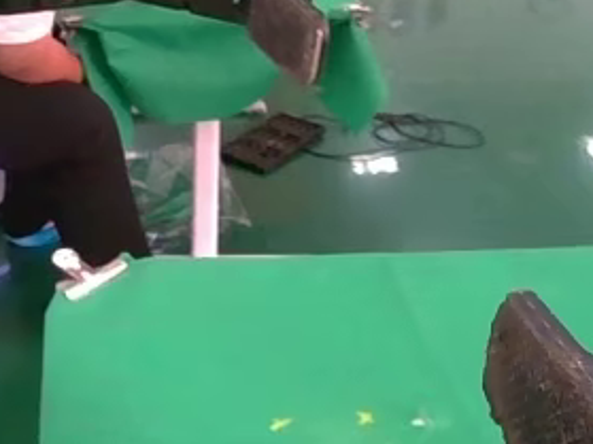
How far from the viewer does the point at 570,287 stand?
2.933 feet

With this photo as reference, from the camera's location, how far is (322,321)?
0.816 metres

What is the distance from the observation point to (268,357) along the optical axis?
2.521ft

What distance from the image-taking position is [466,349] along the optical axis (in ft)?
2.629

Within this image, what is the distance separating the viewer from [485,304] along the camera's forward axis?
856 mm

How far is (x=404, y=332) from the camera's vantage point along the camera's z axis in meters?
0.814

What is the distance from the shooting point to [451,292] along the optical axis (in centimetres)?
86.9

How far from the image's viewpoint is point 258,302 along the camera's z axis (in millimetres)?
833

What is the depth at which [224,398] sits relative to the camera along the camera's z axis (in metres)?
0.723
